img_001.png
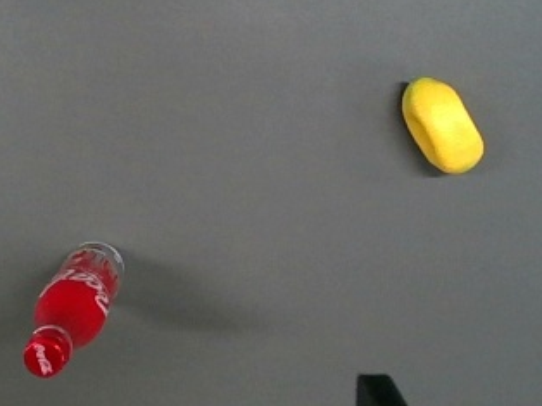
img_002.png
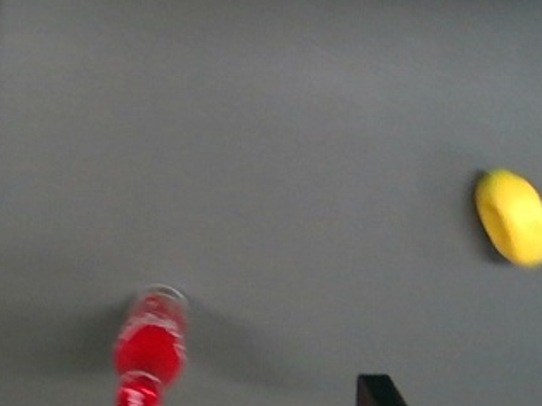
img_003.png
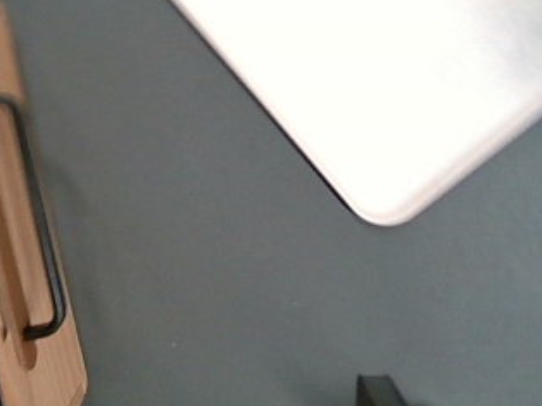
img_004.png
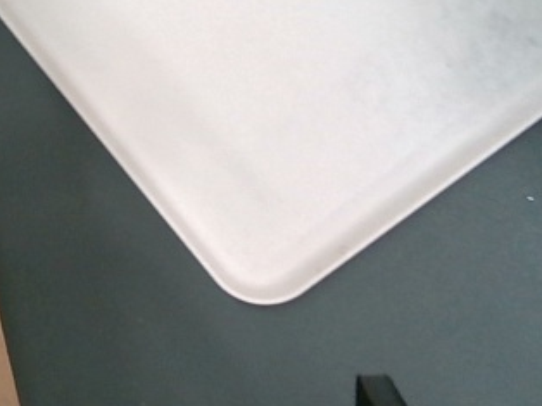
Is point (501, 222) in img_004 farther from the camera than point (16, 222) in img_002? no
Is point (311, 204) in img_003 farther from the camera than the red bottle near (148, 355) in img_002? yes
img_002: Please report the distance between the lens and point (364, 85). 60.6 cm
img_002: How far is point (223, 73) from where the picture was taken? 59.1 cm
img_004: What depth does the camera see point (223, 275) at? 39.6 cm
